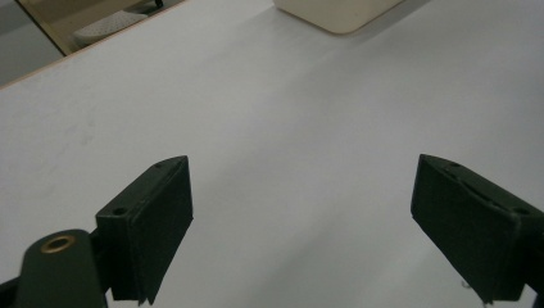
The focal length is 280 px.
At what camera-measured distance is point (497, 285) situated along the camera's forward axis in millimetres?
66

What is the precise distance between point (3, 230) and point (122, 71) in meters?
0.189

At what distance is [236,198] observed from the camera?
18.8cm

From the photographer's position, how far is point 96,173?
8.85 inches

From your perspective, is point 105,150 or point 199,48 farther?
point 199,48

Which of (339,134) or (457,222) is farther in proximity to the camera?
(339,134)

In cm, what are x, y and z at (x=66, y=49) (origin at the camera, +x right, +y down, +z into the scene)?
(-85.7, -43.5, 114.6)

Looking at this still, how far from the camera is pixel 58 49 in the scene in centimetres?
113.2

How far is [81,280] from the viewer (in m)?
0.052

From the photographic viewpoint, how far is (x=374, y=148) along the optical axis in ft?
0.635

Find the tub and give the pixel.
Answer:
(334, 13)

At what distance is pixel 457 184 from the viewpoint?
0.076m

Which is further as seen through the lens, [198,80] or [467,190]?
[198,80]

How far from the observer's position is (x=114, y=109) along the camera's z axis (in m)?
0.273

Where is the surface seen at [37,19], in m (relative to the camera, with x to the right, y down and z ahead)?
(-0.886, -0.508, 1.046)

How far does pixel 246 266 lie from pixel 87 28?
1797 millimetres

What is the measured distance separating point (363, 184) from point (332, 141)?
40 millimetres

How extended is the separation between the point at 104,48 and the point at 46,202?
0.229m
